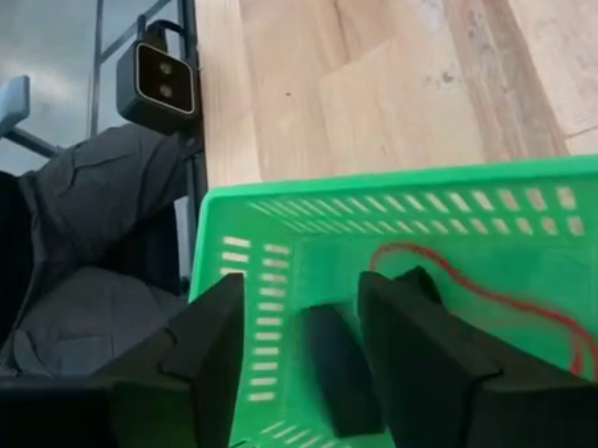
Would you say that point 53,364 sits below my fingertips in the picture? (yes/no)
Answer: Yes
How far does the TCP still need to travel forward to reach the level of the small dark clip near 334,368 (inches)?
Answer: Roughly 2.4in
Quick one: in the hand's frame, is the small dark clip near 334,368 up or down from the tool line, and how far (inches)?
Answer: 3.0in down
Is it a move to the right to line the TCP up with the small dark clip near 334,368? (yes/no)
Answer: Yes
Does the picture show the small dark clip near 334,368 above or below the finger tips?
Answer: Below
